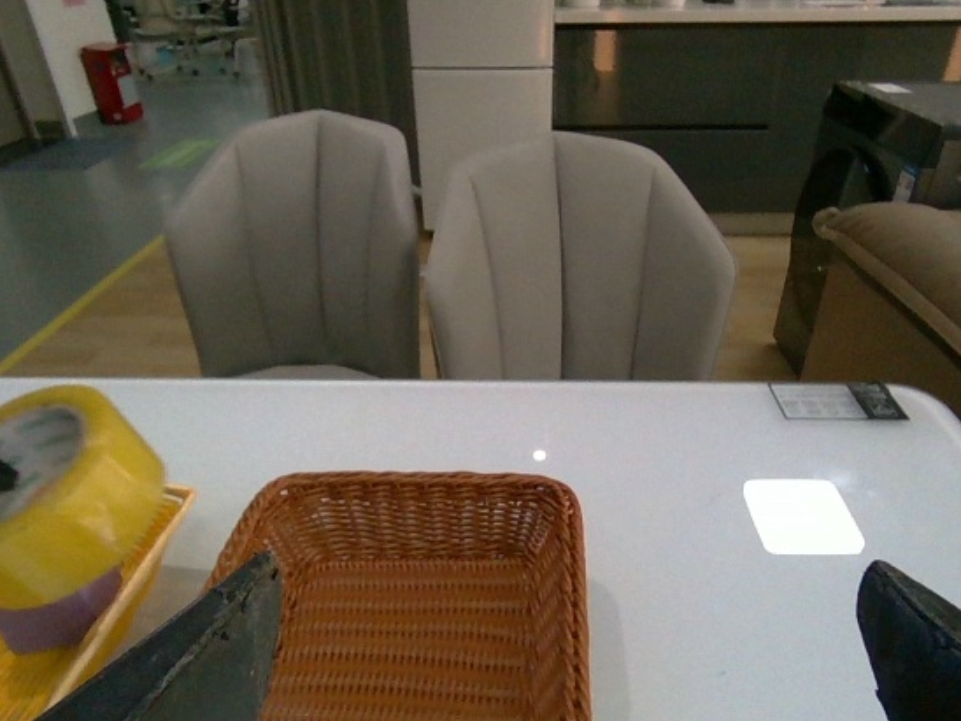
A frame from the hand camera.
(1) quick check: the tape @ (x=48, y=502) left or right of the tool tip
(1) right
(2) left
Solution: 2
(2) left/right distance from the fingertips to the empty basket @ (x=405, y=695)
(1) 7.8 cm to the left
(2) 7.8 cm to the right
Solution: 1
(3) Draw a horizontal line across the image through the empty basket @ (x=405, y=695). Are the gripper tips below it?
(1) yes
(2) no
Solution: 2
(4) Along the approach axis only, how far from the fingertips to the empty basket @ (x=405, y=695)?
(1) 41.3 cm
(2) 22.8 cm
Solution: 2
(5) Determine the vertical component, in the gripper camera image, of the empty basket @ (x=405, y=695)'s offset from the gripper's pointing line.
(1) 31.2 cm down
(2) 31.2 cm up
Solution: 1
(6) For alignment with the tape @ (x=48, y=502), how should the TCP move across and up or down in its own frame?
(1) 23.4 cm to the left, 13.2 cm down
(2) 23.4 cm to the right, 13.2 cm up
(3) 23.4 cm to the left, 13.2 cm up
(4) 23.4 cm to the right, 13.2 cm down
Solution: 1
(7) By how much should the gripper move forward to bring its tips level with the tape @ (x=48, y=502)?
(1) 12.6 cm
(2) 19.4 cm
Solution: 2
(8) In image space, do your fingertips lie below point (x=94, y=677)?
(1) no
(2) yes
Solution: 1
